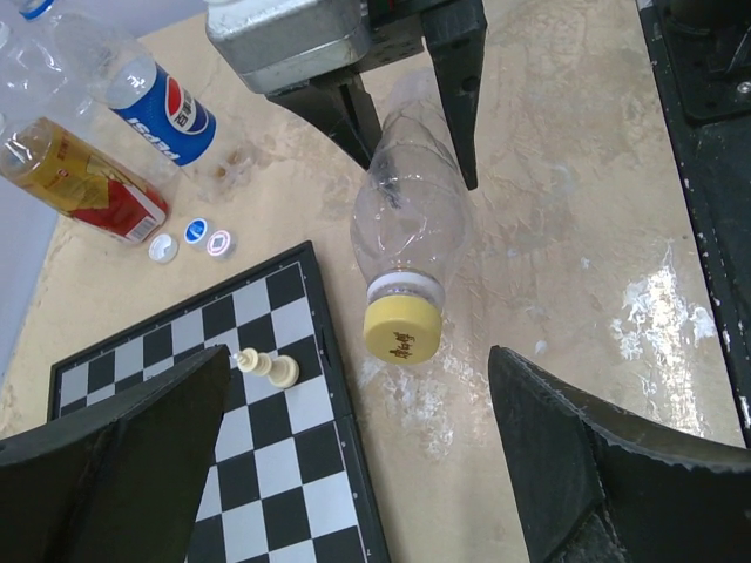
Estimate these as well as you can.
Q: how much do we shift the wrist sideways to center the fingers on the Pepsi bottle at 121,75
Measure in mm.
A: 197 millimeters left
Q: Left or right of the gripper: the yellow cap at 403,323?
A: right
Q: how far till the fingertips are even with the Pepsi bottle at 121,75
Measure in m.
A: around 0.284 meters
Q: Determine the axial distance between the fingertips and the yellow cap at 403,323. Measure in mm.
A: around 20 millimeters
